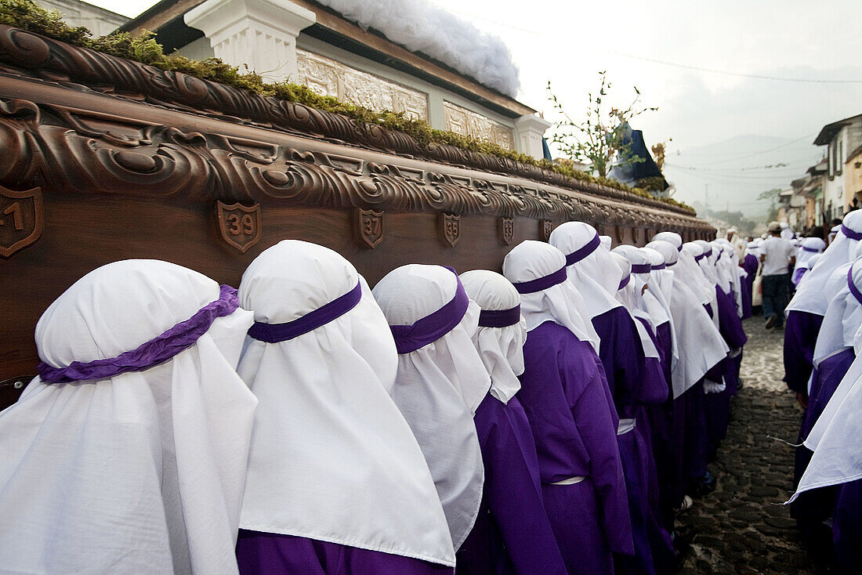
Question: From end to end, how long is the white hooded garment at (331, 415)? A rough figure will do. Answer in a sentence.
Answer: It's 0.8m long.

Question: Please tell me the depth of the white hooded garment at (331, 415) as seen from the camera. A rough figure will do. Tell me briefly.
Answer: Estimated at 1.4m.

